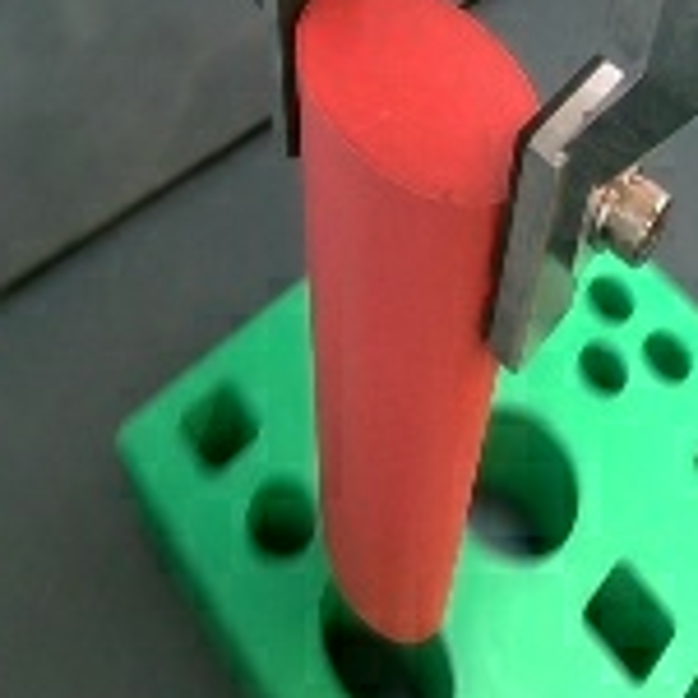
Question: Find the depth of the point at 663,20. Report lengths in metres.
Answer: 0.093 metres

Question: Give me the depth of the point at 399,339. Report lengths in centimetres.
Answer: 14.0 centimetres

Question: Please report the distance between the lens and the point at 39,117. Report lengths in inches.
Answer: 14.6 inches

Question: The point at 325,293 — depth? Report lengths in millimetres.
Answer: 147 millimetres

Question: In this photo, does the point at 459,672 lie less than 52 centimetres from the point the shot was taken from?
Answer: yes

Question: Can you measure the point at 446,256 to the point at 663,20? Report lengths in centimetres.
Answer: 4.5 centimetres

